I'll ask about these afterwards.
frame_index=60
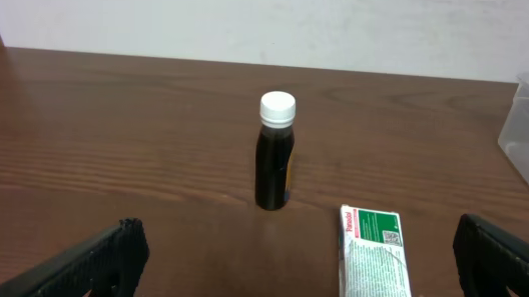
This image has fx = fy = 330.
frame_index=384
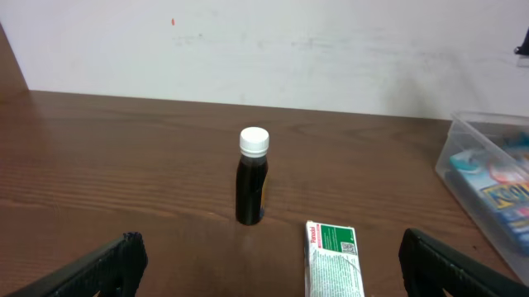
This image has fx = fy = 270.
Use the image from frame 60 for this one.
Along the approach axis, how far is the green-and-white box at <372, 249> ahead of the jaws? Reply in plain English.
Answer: 109 mm in the pointing direction.
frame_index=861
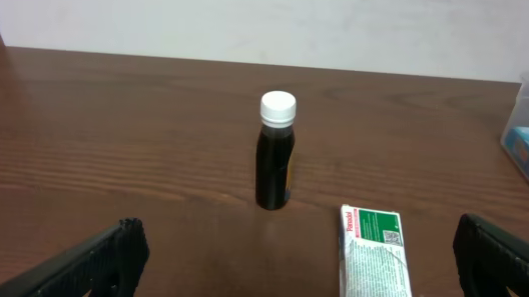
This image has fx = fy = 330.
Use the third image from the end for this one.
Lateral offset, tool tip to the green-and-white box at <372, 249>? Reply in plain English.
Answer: Just about 62 mm to the right.
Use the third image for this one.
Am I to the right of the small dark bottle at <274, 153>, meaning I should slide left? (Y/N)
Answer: Y
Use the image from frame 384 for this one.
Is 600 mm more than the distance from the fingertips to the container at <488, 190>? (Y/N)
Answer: Y
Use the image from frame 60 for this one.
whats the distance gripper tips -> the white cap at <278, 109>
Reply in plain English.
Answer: My estimate: 178 mm.
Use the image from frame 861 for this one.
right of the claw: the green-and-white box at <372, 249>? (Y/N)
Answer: Y
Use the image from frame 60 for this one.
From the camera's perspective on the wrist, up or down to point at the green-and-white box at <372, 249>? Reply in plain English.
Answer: Looks like down.
